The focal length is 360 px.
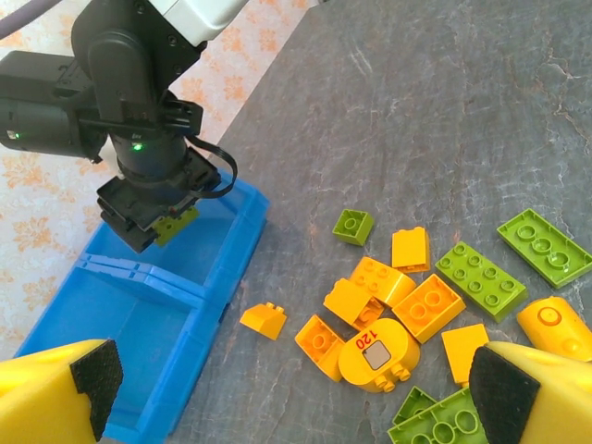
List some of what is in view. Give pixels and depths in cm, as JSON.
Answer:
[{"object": "loose orange legos", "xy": [429, 308], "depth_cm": 29.7}, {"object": "small green square brick", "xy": [352, 226], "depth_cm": 40.0}]

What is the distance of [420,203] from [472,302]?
0.12m

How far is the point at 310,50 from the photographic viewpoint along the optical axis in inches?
28.58

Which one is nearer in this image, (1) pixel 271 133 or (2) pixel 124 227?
(2) pixel 124 227

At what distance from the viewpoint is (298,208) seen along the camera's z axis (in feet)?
1.59

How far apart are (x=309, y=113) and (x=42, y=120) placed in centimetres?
41.7

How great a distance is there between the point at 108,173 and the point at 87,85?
396mm

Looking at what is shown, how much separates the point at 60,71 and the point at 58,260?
41.8 cm

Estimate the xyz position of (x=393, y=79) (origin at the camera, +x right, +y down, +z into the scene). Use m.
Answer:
(0.147, -0.208, 0.523)

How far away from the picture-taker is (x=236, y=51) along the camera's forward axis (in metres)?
0.74

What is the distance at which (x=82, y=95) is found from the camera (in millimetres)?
248

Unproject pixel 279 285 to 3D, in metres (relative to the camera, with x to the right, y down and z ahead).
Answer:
(-0.014, 0.074, 0.430)

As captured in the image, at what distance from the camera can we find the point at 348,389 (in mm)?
319

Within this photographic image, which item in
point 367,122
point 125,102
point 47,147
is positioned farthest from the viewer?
point 367,122

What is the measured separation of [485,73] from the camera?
1.409ft

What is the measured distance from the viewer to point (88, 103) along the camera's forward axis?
252 millimetres

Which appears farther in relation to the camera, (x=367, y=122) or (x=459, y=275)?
(x=367, y=122)

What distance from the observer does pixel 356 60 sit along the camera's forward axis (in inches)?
23.85
